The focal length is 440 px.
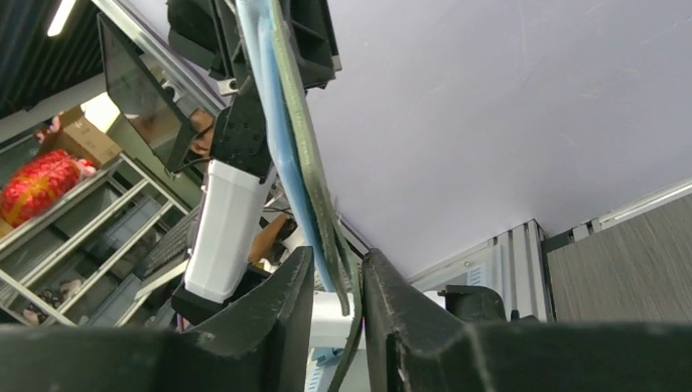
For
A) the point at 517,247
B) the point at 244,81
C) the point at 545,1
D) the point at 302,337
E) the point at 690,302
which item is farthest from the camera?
the point at 517,247

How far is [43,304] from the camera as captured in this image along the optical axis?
3.07 metres

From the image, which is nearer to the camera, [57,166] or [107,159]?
[57,166]

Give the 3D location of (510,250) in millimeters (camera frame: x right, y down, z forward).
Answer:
(274, 91, 724)

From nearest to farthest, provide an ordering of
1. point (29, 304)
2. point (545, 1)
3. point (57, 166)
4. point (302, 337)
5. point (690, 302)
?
point (302, 337) < point (690, 302) < point (545, 1) < point (29, 304) < point (57, 166)

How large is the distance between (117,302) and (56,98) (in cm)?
209.6

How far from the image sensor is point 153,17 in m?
0.72

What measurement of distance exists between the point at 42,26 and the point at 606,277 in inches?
158.72

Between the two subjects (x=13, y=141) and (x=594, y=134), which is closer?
(x=594, y=134)

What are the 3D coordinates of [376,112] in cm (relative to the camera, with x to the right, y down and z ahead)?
(4.9, -13.6, 71.2)

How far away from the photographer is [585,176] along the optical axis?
677 millimetres

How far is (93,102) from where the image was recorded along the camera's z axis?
13.547 ft

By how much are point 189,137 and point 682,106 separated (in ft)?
2.25

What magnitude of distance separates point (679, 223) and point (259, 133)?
0.52m

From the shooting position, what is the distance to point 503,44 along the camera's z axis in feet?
1.98

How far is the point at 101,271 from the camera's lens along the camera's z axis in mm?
3509

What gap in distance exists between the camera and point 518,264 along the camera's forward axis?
68.3 centimetres

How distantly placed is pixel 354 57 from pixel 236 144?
351mm

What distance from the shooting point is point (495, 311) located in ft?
1.54

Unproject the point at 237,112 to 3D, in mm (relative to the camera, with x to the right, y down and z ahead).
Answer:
(-90, -69, 360)

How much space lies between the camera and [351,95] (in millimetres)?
707

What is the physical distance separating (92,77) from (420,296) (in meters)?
5.23

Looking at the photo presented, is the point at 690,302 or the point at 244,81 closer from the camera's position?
the point at 244,81
